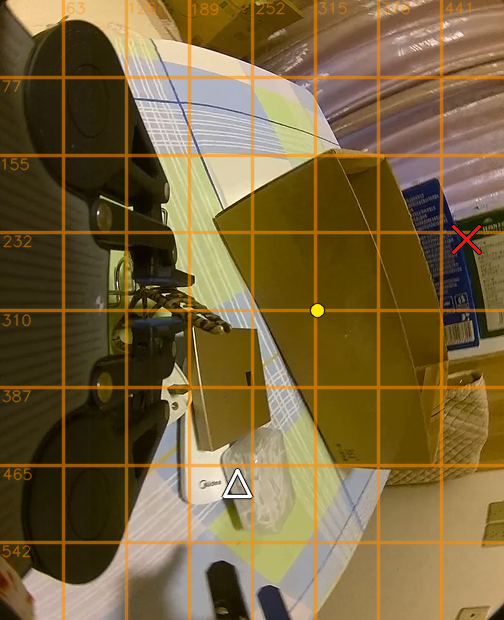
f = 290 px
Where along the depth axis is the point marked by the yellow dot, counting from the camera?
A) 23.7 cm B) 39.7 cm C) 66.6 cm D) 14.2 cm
A
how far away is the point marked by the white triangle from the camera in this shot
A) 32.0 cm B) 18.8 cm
B
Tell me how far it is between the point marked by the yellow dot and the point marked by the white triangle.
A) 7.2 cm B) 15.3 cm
B
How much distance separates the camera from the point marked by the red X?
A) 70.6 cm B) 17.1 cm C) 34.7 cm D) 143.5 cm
C
